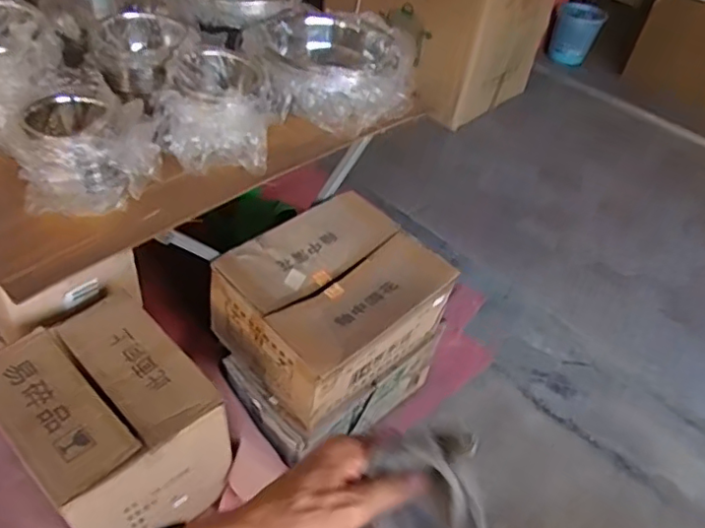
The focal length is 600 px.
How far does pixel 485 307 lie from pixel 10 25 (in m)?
1.601

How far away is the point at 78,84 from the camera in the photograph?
120.4cm

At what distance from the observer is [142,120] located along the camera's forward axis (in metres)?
1.166

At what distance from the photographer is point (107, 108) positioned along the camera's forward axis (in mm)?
1068

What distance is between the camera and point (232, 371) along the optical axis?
151.1 centimetres

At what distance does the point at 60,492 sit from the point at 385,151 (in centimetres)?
169.3

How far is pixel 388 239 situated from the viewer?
5.052ft

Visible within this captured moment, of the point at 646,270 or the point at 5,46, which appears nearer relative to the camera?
the point at 5,46

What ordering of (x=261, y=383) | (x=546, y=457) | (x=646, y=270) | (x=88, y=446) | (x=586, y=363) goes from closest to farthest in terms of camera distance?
1. (x=88, y=446)
2. (x=261, y=383)
3. (x=546, y=457)
4. (x=586, y=363)
5. (x=646, y=270)

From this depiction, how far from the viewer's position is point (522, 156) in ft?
8.591

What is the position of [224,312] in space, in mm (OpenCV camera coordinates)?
(-310, 119, 1422)

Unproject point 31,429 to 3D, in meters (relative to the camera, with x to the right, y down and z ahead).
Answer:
(-0.647, 0.333, 1.158)

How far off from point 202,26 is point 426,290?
91.3cm

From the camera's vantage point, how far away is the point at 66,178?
3.551ft

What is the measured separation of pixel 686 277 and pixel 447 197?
902 mm

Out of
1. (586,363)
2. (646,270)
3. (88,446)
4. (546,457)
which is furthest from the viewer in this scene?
(646,270)

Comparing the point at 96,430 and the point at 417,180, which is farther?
the point at 417,180

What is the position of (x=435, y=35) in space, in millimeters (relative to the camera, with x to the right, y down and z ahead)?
(358, -985, 2697)

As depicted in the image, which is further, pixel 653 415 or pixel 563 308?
pixel 563 308

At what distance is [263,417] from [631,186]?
6.347 feet

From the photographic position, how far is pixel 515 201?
239.4 centimetres

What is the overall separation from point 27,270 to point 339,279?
68.3 cm

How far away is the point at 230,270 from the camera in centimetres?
136.6
